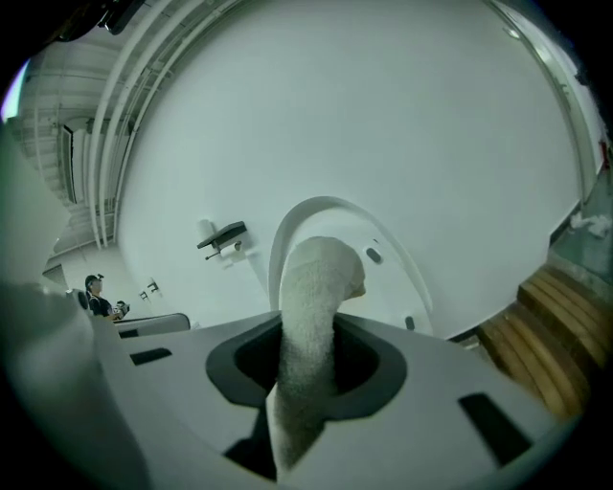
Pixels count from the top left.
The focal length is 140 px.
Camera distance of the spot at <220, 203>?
Approximately 642 mm.
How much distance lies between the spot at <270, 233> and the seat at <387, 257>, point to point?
Approximately 458 mm.
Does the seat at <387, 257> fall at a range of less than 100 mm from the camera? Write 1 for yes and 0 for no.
0
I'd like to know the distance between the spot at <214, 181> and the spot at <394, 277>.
Approximately 853 mm.
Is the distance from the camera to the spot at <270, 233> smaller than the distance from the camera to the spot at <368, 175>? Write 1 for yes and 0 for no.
0
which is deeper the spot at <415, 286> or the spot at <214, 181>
The spot at <214, 181>.
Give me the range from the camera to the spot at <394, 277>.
Approximately 345 mm.
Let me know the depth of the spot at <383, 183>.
Approximately 450 mm.
